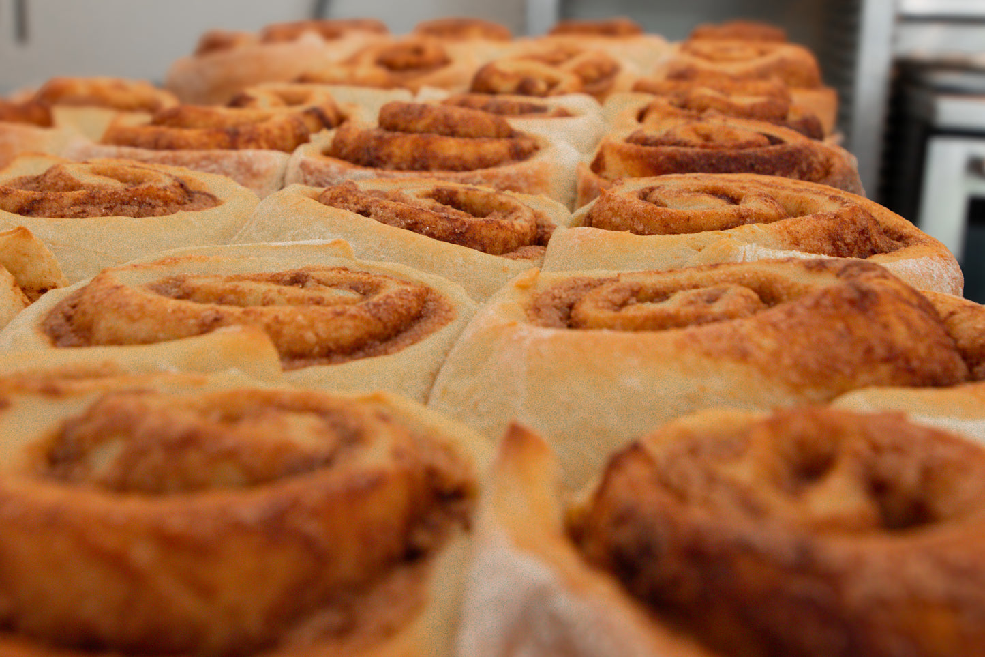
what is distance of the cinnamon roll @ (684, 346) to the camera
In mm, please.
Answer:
Depth: 261 millimetres.
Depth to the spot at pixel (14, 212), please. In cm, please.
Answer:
The depth is 38.3 centimetres.
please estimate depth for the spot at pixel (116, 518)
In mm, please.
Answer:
Roughly 202 millimetres from the viewpoint.
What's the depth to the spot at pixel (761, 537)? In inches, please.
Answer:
Somewhere near 7.7 inches.
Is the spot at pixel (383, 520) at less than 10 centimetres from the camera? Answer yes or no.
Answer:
no
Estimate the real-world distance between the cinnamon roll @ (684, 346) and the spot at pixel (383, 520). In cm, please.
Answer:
Somewhere around 7.9 centimetres.
